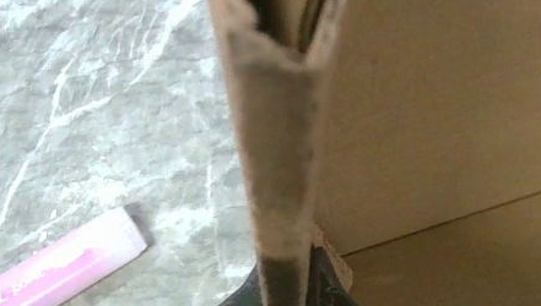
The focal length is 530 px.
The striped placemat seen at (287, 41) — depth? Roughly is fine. I can't answer that: there isn't a striped placemat in the photo.
Would you say the pink marker seen at (5, 289) is behind pixel (420, 92), depth-wise, from the camera's view? Write 1 for yes and 0 for no. 1
